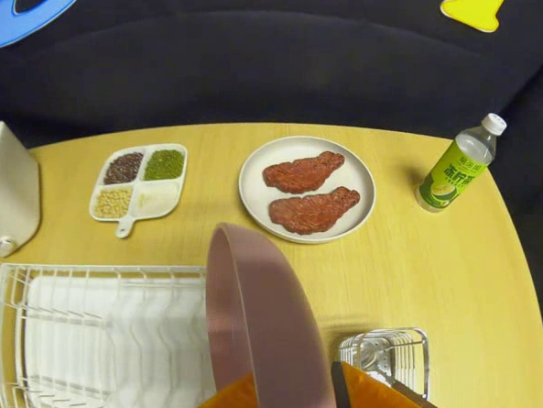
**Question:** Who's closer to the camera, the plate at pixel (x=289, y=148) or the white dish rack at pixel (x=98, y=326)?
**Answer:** The white dish rack

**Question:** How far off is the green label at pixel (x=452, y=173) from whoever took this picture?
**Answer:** About 37.9 centimetres

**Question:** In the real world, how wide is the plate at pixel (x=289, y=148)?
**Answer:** About 20.3 centimetres

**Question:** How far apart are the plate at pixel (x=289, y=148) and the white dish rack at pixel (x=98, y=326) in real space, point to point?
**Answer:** About 42.1 centimetres

